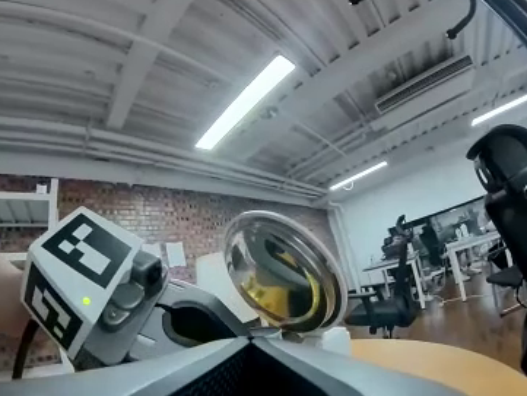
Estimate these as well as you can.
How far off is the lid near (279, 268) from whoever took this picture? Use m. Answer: 0.184 m
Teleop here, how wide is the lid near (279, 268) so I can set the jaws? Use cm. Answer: 12.9 cm
